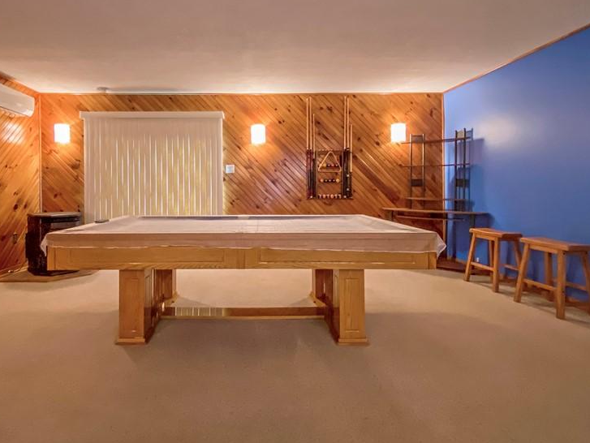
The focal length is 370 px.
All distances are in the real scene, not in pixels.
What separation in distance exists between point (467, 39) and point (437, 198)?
98.5 inches

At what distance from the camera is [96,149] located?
205 inches

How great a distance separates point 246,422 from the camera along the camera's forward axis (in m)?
1.84

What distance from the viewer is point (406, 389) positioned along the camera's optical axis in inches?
88.0

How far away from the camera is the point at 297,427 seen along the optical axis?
1840mm

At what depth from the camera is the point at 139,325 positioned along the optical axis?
2.60 meters

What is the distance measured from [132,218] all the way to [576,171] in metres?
4.20

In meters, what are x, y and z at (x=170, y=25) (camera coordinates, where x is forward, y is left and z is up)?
(2.99, 1.10, 1.74)

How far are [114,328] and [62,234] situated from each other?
0.96 m

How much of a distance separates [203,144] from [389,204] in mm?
3069

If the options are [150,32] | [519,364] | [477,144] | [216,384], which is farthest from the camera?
[477,144]

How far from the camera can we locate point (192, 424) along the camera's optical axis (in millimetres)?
1790

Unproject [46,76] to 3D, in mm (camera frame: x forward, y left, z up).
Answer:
(4241, 3234, 1883)

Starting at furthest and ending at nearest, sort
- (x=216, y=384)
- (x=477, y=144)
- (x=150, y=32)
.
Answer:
(x=477, y=144) → (x=150, y=32) → (x=216, y=384)

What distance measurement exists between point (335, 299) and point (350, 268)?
1.30 feet

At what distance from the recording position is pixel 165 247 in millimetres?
2342

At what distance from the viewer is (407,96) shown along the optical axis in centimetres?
585

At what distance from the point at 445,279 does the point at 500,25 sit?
9.19ft

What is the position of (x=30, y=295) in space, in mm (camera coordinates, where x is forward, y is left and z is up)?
(3582, 2757, -770)

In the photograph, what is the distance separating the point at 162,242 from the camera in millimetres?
2338

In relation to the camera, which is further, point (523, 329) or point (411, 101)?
point (411, 101)

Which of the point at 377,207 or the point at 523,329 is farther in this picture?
the point at 377,207

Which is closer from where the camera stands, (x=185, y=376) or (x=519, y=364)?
(x=185, y=376)
